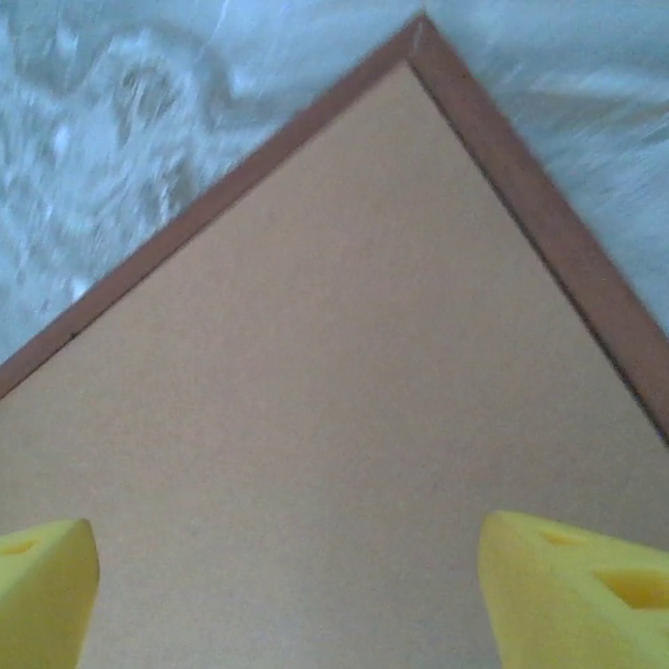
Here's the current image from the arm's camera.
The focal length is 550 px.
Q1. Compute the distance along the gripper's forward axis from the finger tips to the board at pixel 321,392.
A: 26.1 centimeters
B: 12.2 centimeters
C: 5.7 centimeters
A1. B

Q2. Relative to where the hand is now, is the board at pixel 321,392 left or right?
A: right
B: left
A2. A

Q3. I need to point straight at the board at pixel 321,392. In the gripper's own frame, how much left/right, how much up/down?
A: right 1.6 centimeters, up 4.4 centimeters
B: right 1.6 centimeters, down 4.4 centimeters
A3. B

